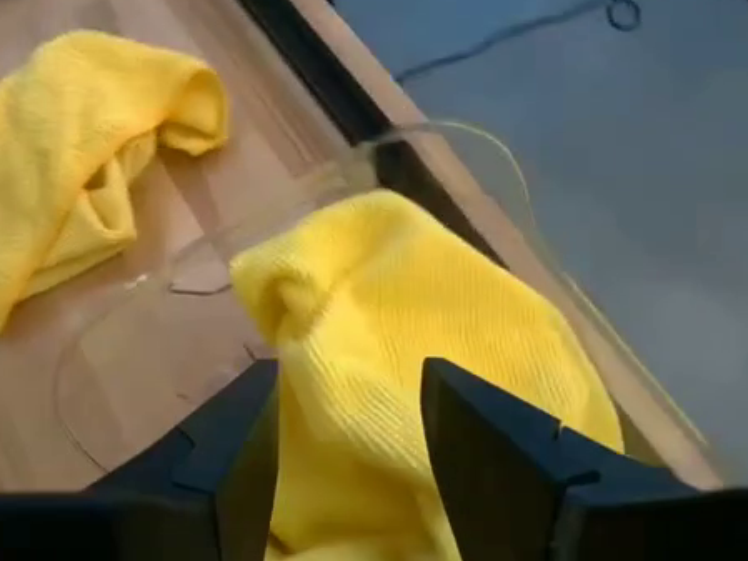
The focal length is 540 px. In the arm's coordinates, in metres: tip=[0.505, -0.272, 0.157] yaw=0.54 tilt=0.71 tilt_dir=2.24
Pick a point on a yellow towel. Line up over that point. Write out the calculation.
Yellow towel: at (450, 305)
Where the gripper would land: (355, 411)
Gap right in the image ~ 0.033 m
Gap up in the image ~ 0.037 m
Image right, in the arm's axes = (cos(yaw), sin(yaw)) = (cos(0.54), sin(0.54)) = (0.858, 0.514)
Image up, in the arm's axes = (-sin(yaw), cos(yaw)) = (-0.514, 0.858)
Move = gap right * image right + gap up * image up = 0.033 * (0.858, 0.514) + 0.037 * (-0.514, 0.858) = (0.009, 0.049) m
New position = tip + move = (0.505, -0.272) + (0.009, 0.049) = (0.514, -0.223) m
Distance to move = sqrt(0.009**2 + 0.049**2) = 0.050 m
Lined up before the move (within 0.02 m)? 0.050 >= 0.02, so no
